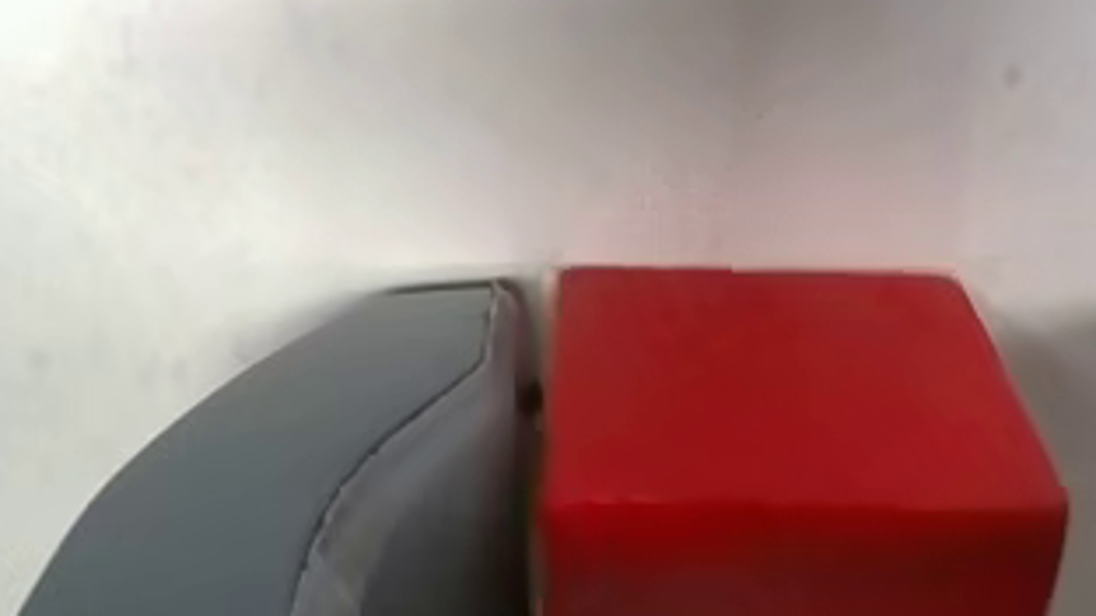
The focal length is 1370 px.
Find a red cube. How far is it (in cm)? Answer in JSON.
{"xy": [789, 540], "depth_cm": 10.3}
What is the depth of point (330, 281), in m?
0.138
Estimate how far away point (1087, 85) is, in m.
0.123
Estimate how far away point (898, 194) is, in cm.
13.0
